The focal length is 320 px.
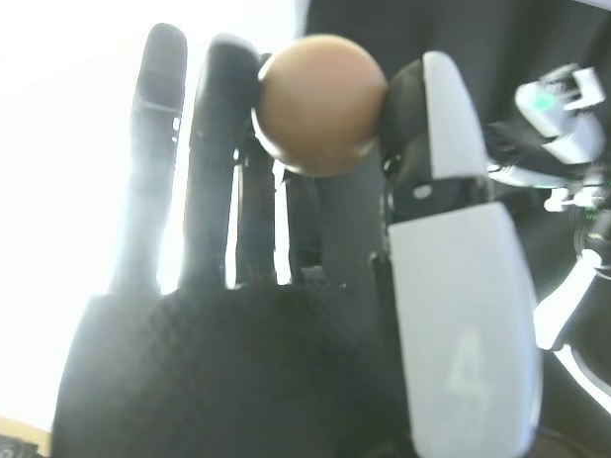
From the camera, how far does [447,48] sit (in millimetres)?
612

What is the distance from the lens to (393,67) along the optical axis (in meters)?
0.634

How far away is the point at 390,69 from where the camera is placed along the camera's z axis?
63.7 cm

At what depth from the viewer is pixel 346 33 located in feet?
2.030
